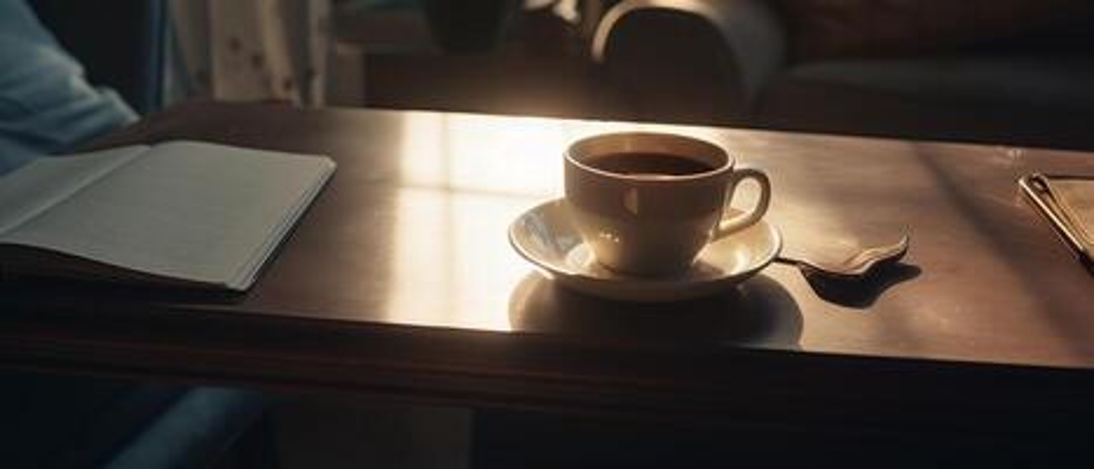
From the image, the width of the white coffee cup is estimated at 3.0 in.
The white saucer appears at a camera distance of 33.3 in.
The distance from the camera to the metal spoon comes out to 36.4 in.
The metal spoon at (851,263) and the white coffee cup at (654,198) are 6.2 in apart.
